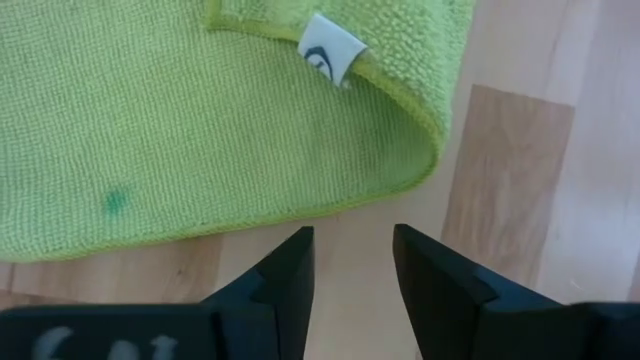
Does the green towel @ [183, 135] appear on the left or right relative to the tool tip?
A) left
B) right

A

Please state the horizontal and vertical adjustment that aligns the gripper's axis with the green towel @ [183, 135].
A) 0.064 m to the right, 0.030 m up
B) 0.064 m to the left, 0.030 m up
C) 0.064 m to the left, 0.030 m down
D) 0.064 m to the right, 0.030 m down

B

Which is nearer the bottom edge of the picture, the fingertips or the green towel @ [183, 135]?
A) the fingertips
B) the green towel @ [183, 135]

A

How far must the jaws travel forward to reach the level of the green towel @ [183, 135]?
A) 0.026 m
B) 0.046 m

A

